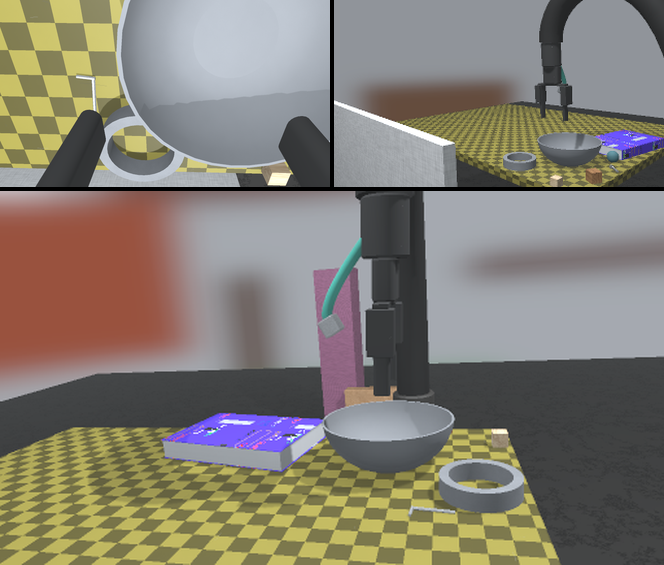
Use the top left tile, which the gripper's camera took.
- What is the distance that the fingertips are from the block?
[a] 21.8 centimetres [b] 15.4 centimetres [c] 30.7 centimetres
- [a] 21.8 centimetres
